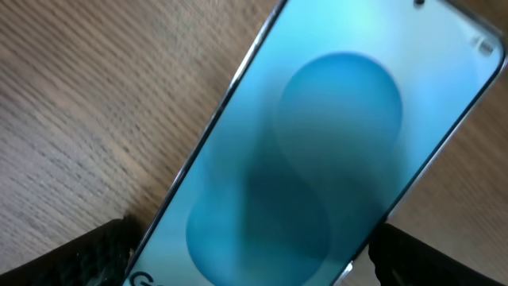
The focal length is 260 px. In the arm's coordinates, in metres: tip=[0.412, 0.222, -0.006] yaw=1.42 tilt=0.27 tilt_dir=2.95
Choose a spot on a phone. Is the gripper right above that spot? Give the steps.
Phone: pixel (366, 75)
Going straight down, the gripper lands at: (251, 235)
Error right in the picture ≈ 0.038 m
Error up in the picture ≈ 0.057 m
Picture right, in the arm's axes = (cos(yaw), sin(yaw)) = (cos(1.42), sin(1.42)) = (0.150, 0.989)
Picture up, in the arm's axes = (-sin(yaw), cos(yaw)) = (-0.989, 0.150)
Move = error right × picture right + error up × picture up = 0.038 × (0.150, 0.989) + 0.057 × (-0.989, 0.150) = (-0.051, 0.046) m
Goal = tip + move = (0.412, 0.222) + (-0.051, 0.046) = (0.361, 0.268) m
Length of the move = √((-0.051)² + 0.046²) = 0.069 m
Lined up (within 0.02 m)? 0.069 ≥ 0.02, so no
